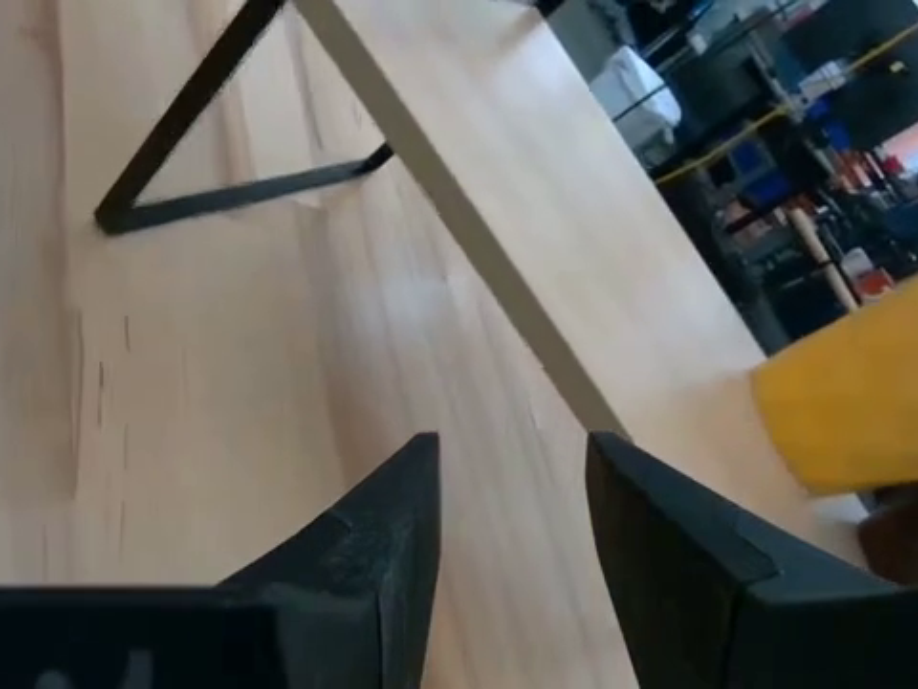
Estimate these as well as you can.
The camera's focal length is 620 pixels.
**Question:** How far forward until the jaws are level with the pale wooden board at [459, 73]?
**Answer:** Approximately 14.5 centimetres.

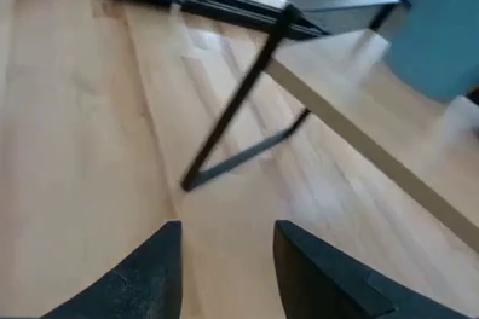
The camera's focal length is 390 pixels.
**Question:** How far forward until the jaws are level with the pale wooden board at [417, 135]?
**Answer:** Approximately 15.6 centimetres.

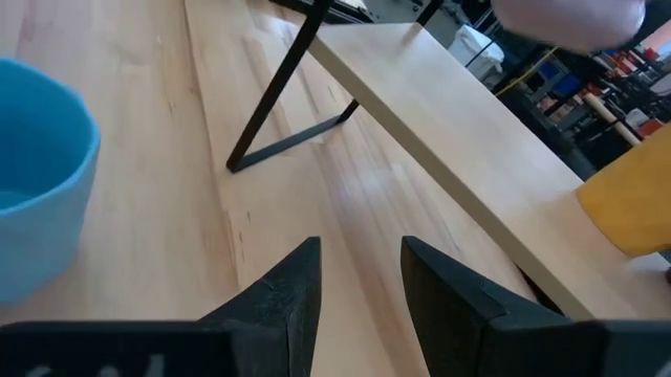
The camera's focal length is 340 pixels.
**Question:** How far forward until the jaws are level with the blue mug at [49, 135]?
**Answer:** Approximately 7.7 centimetres.

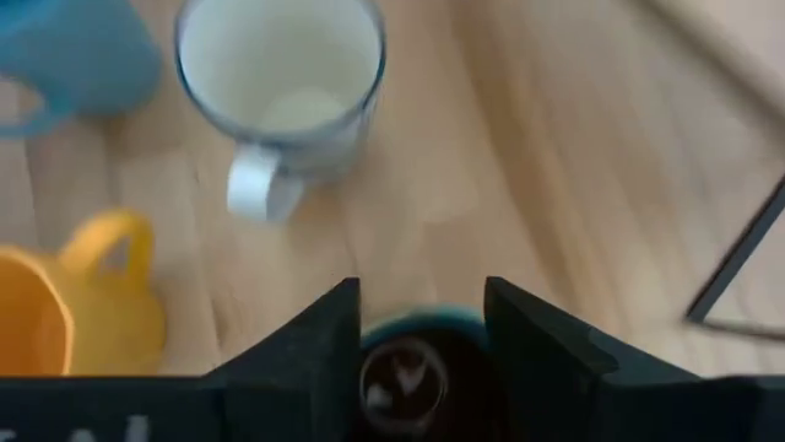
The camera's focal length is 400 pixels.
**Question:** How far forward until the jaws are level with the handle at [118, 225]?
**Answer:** Approximately 6.2 centimetres.

